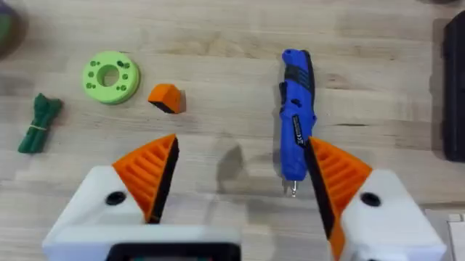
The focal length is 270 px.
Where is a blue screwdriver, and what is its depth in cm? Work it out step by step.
Position in the image: (298, 115)
Opposite edges: (297, 50), (298, 181)
Size in pixels = sqrt((298 - 297)**2 + (181 - 50)**2) = 131 px
True size ~ 20.1 cm
Depth = focal length * true size / size in pixels = 270 * 20.1 / 131 = 41.4 cm
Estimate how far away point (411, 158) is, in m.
0.42
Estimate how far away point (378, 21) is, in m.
0.45
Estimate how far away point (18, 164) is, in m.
0.44
